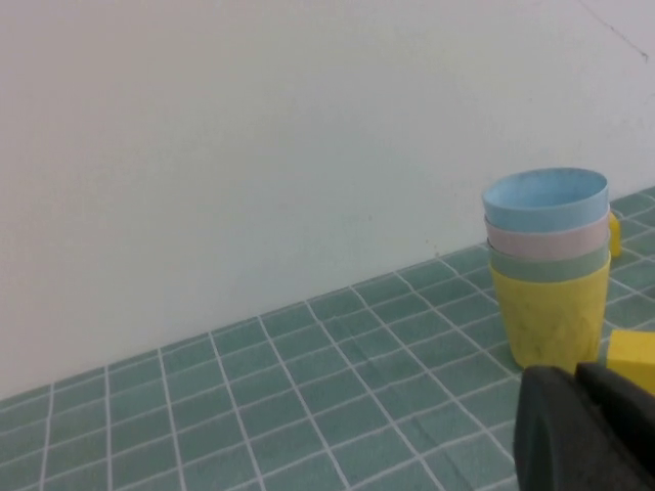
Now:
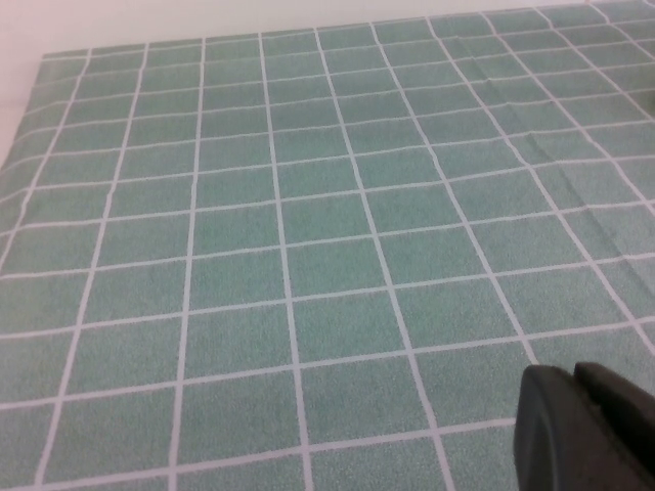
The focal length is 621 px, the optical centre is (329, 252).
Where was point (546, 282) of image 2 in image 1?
out of view
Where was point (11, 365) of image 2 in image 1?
out of view
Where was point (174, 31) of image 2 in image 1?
[77, 366]
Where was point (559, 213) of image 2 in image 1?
out of view
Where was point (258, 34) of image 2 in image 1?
[157, 350]
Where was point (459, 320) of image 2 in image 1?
out of view
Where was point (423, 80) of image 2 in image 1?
[313, 371]
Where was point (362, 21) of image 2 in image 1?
[251, 317]
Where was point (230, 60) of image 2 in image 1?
[134, 387]
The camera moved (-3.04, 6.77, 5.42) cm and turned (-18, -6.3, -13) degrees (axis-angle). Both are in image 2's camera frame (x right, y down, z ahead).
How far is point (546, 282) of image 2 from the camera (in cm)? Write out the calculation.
Match in image 1: out of view, so can't triangulate
Estimated depth ~ 29.5 cm
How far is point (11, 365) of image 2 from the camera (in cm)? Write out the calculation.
Match in image 1: out of view, so can't triangulate
Estimated depth ~ 27.0 cm
